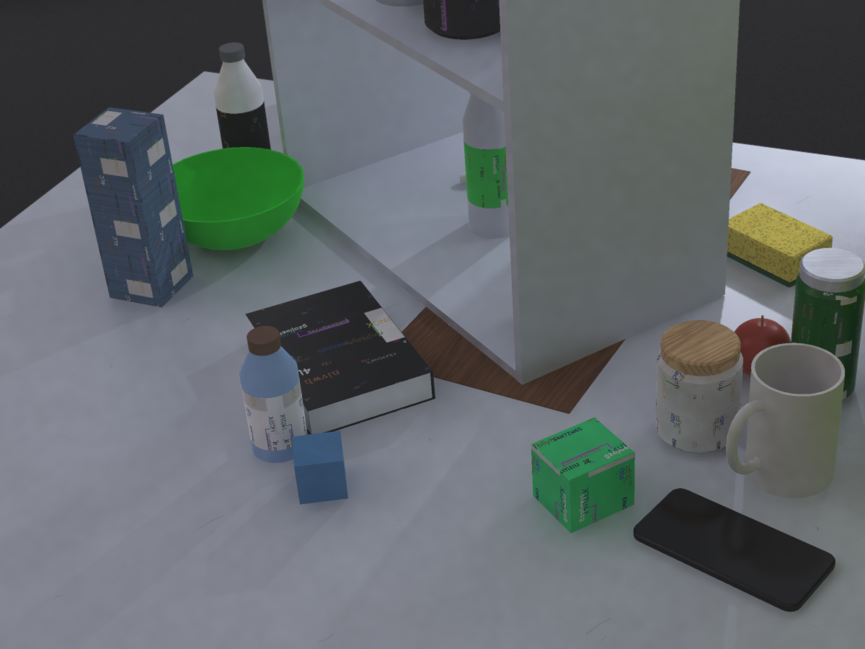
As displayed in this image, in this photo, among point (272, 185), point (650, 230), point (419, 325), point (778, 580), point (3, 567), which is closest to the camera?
point (778, 580)

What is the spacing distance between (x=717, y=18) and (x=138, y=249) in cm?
66.2

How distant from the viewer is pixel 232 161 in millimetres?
1832

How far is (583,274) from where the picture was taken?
146.7cm

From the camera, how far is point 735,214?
1743 millimetres

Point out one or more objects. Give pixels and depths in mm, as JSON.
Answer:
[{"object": "jar", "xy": [831, 306], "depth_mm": 1365}, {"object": "phone", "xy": [735, 549], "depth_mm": 1263}]

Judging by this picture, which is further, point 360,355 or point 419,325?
point 419,325

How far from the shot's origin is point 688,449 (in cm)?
137.8

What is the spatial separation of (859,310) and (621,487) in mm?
286

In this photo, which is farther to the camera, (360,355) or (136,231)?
(136,231)

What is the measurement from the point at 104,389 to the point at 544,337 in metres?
0.457

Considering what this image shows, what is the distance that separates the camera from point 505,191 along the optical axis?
5.512 feet

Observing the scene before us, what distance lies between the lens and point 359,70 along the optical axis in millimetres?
1811

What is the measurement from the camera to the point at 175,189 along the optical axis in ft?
5.388

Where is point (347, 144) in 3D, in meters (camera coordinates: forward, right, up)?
(1.851, -0.106, 0.224)

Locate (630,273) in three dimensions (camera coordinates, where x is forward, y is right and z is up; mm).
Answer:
(1504, 200, 51)

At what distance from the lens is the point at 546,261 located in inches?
56.35

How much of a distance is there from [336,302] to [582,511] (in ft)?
1.345
